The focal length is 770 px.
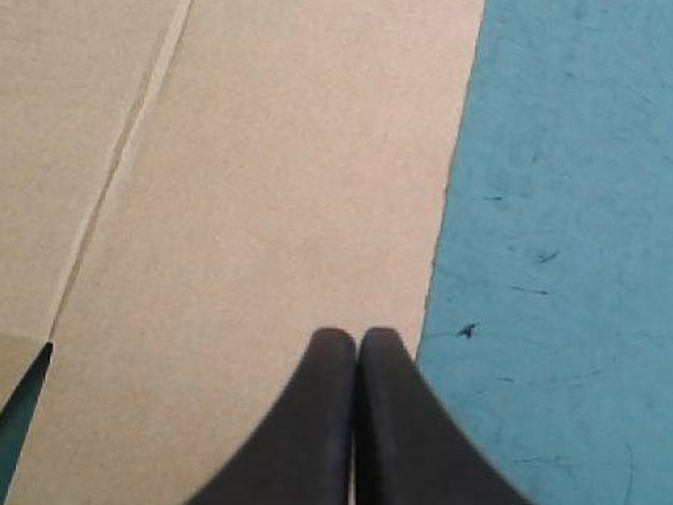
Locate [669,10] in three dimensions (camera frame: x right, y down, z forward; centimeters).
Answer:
(11.2, -8.1, 25.4)

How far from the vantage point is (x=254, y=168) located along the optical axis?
0.243 metres

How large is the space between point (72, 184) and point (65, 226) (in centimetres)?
1.4

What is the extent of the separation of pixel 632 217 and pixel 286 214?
10.6 cm

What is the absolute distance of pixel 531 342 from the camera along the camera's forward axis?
0.228 metres

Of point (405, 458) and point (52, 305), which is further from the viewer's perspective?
point (52, 305)

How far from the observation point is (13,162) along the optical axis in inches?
9.63

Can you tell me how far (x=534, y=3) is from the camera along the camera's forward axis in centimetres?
25.6

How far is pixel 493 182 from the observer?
240 mm

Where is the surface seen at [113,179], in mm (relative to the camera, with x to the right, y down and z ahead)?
(-70, -23, 243)

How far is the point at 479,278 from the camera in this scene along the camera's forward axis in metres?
0.233

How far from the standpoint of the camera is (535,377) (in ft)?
0.740

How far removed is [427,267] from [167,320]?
0.258 ft

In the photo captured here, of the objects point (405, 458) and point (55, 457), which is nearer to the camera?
point (405, 458)

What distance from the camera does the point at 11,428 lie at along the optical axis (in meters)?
0.224

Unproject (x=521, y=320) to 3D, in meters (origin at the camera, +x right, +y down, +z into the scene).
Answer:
(0.054, 0.020, 0.229)

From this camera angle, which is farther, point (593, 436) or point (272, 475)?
point (593, 436)

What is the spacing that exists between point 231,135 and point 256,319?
6.0cm

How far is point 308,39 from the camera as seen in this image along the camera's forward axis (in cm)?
25.4

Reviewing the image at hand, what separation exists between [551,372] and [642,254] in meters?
0.046

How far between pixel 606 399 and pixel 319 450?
0.159 metres
